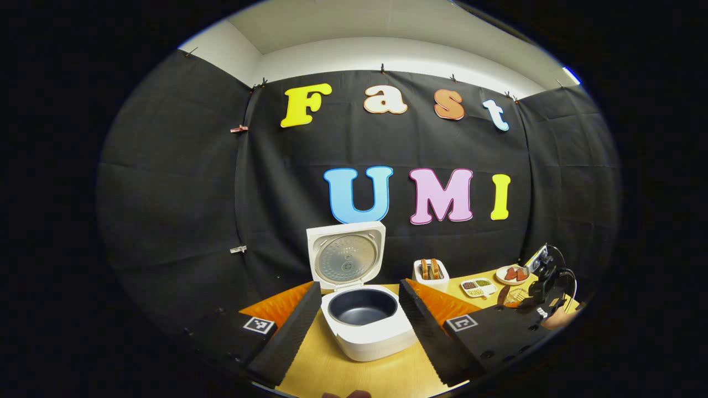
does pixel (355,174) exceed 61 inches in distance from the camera no
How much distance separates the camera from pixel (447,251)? about 30.8 inches
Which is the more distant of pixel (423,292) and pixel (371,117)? pixel (371,117)
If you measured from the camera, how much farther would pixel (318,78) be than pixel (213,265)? about 10.1 inches
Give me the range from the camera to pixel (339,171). about 32.3 inches
